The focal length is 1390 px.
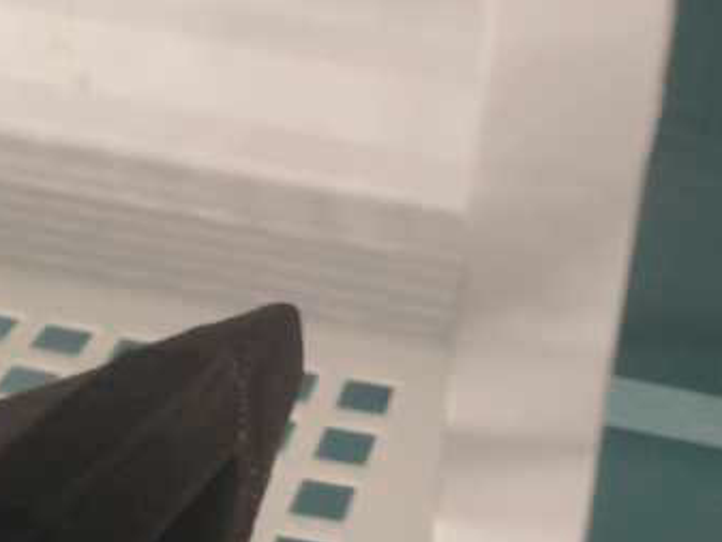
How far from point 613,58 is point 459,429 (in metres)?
0.048

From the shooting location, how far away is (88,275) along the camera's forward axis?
11.51 inches

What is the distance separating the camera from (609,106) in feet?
0.458

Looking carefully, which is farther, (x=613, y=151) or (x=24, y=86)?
(x=24, y=86)

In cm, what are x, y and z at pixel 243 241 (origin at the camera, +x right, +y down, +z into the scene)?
(-2.4, -0.6, 28.5)

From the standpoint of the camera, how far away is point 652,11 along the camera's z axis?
134 millimetres

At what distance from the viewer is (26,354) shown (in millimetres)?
277

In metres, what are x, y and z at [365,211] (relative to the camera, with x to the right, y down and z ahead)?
(0.001, -0.012, 0.278)

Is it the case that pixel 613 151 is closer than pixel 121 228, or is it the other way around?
pixel 613 151

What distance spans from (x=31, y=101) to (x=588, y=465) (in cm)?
16.3

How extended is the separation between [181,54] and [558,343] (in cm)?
14.0

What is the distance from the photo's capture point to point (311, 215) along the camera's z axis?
280 mm

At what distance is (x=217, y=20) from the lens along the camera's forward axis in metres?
0.267

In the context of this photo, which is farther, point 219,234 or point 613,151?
point 219,234

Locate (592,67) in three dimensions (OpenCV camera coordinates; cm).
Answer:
(2.3, -2.0, 13.8)

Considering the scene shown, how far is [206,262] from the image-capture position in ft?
0.944

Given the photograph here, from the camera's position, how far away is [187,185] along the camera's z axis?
28.3 cm

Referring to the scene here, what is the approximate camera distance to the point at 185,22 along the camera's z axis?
0.882 ft

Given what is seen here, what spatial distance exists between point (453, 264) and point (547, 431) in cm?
12.0

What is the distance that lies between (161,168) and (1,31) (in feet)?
0.130

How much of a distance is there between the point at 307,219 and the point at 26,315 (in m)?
0.059
